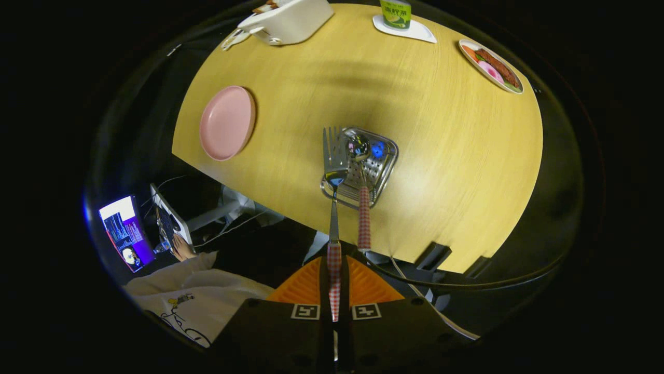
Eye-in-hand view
[request] the depth at the pink plate at pixel (227, 122)?
[reply] 12.1 inches.
[request] Report the depth value at the round pale-wood table at pixel (441, 156).
[reply] 9.6 inches.
[request] The holder at pixel (384, 171) — depth?
[reply] 10.0 inches.
[request] Check whether point (307, 298) lies at a greater depth than point (454, 128). (Y/N)
[reply] N.
[request] Point (437, 146) closer than 5 inches to the lens? (Y/N)
[reply] N.
[request] I'm wondering how far the pink plate at pixel (227, 122) is from the round pale-wood table at pixel (441, 156).
[reply] 17.9 inches.
[request] Give me the depth of point (482, 185).
[reply] 9.2 inches.
